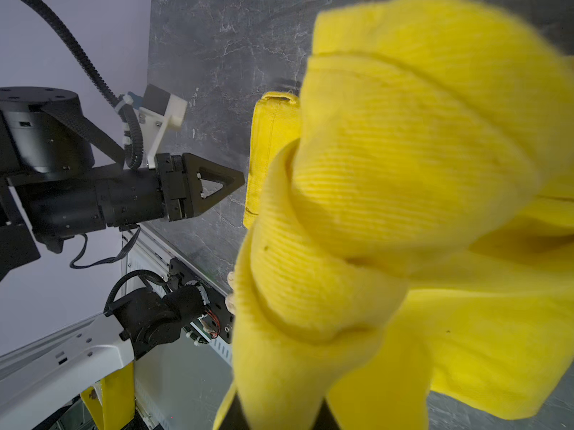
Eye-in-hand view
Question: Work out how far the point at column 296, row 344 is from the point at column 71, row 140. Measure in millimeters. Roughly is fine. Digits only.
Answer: 223

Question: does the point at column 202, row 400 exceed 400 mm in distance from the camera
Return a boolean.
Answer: true

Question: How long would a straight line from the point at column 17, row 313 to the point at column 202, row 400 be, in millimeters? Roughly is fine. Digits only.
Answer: 447

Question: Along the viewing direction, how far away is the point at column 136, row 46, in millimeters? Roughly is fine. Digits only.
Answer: 463

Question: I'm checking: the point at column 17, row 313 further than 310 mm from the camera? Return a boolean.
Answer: true

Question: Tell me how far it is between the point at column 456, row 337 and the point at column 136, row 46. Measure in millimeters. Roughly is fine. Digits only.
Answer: 658

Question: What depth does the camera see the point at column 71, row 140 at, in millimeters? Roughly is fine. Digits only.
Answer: 178

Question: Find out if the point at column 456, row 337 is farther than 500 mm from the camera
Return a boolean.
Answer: false

